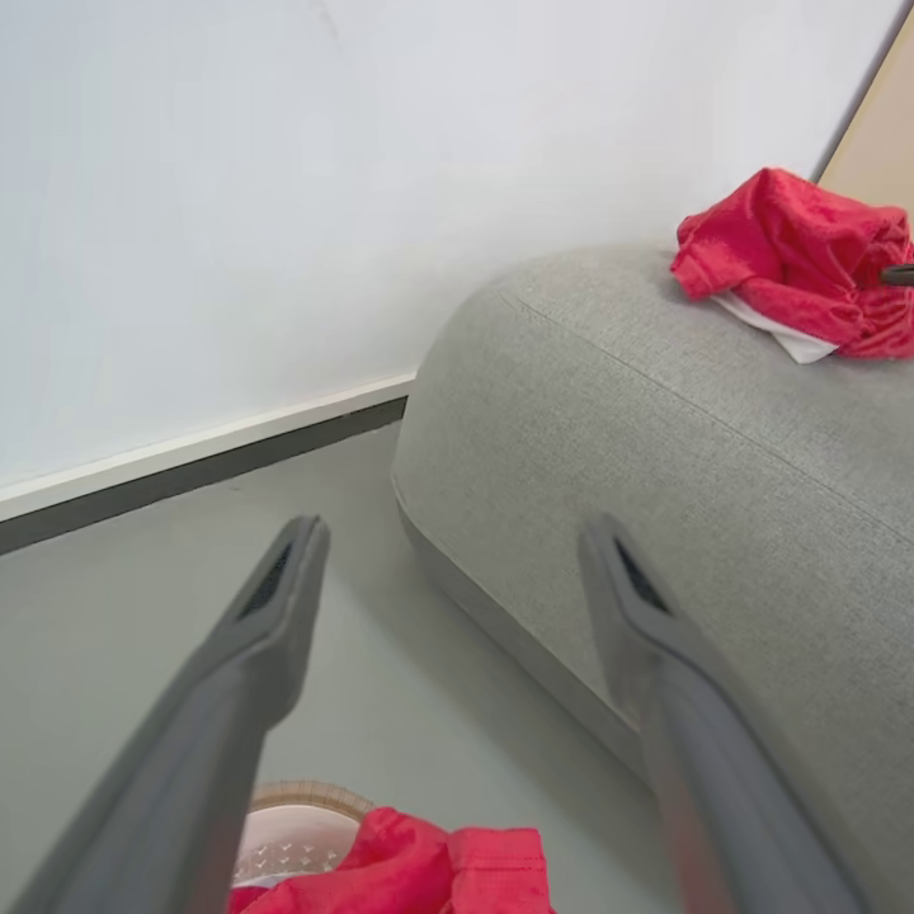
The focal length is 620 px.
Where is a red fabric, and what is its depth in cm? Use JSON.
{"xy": [795, 245], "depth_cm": 40.5}
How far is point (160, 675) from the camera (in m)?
0.51
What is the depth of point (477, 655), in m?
0.60
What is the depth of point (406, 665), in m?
0.58
